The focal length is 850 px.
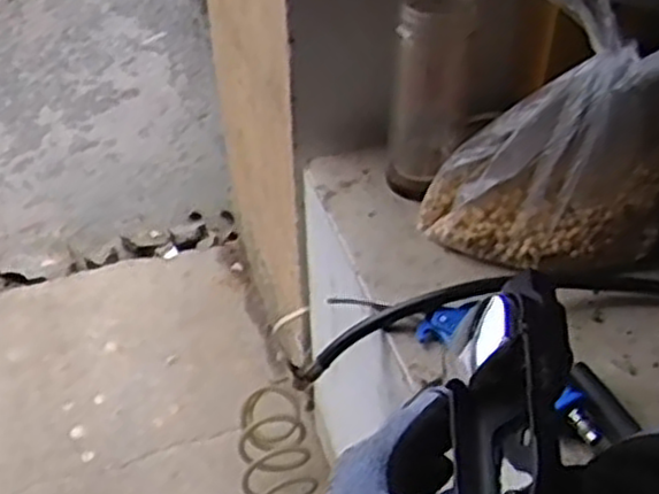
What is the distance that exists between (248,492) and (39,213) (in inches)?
25.42

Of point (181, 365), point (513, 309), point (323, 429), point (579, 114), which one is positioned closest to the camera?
point (513, 309)

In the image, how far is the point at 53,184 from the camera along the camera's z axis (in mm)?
1437

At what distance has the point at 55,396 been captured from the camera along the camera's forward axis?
1.123 m

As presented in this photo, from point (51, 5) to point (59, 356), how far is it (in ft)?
3.192

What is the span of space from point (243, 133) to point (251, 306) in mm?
297

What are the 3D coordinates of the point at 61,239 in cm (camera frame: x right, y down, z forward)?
(-42.0, -1.2, 136.3)

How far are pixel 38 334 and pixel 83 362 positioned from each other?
0.089 metres

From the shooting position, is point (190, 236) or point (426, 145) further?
point (190, 236)

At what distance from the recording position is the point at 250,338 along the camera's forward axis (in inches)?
46.12

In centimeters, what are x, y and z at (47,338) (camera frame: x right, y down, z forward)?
(-38.6, 12.6, 119.4)

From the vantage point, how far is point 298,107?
2.499 feet

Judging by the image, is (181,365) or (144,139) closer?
(181,365)

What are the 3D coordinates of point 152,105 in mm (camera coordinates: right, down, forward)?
(-327, -263, 1599)

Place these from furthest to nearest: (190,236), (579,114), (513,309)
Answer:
(190,236) → (579,114) → (513,309)

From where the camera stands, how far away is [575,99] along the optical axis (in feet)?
1.974

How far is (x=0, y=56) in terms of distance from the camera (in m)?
1.707

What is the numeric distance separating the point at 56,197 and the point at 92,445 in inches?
19.38

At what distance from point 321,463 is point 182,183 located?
2.089ft

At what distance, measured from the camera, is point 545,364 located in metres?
0.393

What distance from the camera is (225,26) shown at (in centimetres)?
95.6

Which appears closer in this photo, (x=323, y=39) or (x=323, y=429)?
(x=323, y=39)

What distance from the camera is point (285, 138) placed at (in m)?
0.807
